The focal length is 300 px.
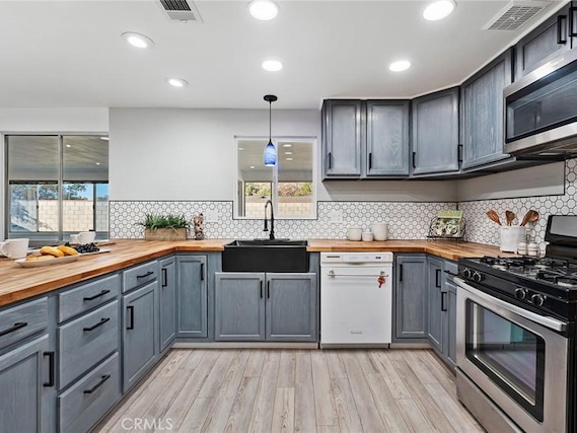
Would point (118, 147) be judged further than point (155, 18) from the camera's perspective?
Yes

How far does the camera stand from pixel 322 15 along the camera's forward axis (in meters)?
1.76

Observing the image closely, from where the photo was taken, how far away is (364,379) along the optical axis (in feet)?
7.22

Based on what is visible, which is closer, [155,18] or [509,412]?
[509,412]

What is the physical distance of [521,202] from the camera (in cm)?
234

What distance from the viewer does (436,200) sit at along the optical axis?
10.7 feet

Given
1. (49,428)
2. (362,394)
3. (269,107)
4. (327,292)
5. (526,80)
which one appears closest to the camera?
(49,428)

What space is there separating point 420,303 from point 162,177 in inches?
116

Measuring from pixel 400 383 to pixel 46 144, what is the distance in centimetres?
448

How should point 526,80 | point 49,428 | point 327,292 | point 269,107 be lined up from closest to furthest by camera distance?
1. point 49,428
2. point 526,80
3. point 327,292
4. point 269,107

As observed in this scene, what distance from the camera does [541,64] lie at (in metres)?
1.58

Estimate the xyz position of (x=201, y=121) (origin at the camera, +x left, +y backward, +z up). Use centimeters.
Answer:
(96, -342, 106)

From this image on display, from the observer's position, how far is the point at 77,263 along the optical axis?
1.84 metres

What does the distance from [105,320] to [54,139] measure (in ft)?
9.83

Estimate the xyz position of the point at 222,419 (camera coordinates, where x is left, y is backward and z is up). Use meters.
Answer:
(0.39, -1.82, -1.20)

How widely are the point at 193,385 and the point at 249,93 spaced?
2.53 metres

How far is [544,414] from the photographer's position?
1.23m

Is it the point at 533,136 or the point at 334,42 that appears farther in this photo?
the point at 334,42

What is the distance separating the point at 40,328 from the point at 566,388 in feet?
7.05

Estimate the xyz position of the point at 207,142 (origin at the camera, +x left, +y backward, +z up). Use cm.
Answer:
(90, -342, 83)

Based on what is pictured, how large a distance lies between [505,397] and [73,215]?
4.37 metres

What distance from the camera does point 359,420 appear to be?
1772 millimetres

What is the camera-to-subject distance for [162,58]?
2.31 metres
